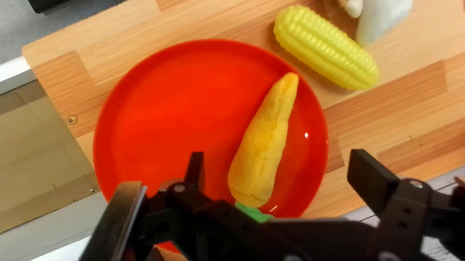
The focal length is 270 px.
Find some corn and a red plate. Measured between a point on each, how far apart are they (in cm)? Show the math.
Corn: at (327, 48), depth ~ 19.4 cm
Red plate: at (170, 105), depth ~ 22.0 cm
Gap across the image ~ 12.6 cm
Depth gap = 22.0 - 19.4 = 2.6 cm
Distance = sqrt(gap across the image**2 + depth gap**2) = sqrt(12.6**2 + 2.6**2) = 12.9 cm
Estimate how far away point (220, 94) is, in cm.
22.1
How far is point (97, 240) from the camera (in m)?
0.08
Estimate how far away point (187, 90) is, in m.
0.22
